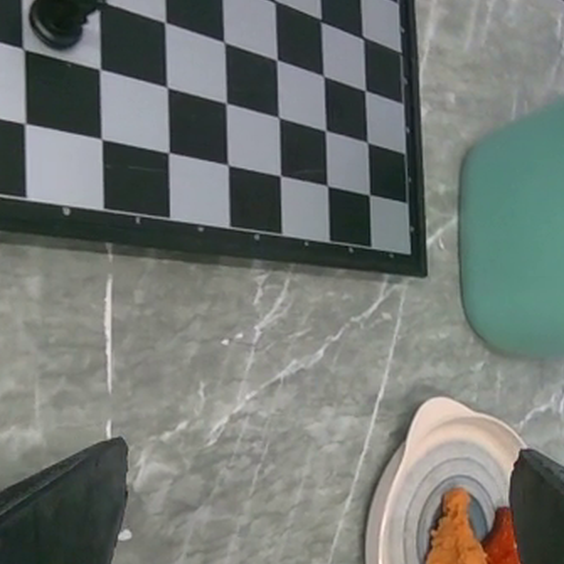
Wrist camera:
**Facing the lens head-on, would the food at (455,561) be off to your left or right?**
Left.

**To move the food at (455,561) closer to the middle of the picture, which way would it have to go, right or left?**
Left.

